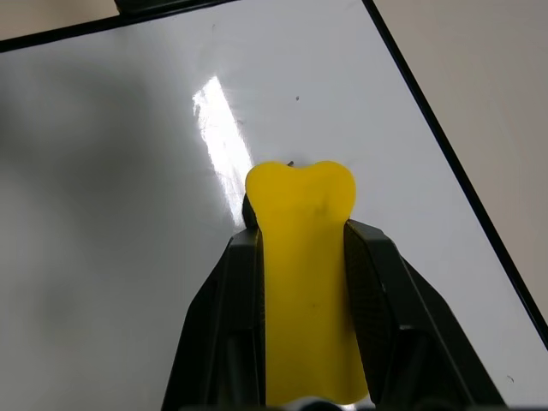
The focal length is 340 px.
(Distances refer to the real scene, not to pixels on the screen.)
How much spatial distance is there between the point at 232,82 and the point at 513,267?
119mm

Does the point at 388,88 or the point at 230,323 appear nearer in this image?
the point at 230,323

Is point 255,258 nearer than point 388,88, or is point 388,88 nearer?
point 255,258

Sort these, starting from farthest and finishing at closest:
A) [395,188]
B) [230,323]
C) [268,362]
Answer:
1. [395,188]
2. [268,362]
3. [230,323]

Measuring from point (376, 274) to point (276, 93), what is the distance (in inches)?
3.09

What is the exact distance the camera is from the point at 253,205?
9.9 centimetres

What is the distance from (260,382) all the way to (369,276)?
3.1 centimetres

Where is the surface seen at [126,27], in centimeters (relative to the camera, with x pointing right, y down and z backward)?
(-5.0, -6.2, -11.7)

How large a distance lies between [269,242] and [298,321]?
0.023 meters

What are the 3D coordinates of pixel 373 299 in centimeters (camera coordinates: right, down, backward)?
(2.2, 2.0, -7.1)

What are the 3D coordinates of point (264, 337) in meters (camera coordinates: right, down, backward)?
(-0.001, 0.028, -0.071)

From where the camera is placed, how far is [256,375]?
0.064 meters

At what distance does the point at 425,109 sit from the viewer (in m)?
0.128

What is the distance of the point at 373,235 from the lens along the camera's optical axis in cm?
8.2

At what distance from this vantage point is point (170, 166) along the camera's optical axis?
0.112 m

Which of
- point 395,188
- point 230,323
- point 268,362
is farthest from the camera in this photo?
point 395,188

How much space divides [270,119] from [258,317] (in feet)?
0.252

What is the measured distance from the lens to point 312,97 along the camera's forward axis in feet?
0.406

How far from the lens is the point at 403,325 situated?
6.1 centimetres

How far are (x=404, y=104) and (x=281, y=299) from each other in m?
0.087

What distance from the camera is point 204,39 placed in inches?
4.77

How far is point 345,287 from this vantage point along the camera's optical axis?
0.301 feet

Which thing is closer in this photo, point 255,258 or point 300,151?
point 255,258
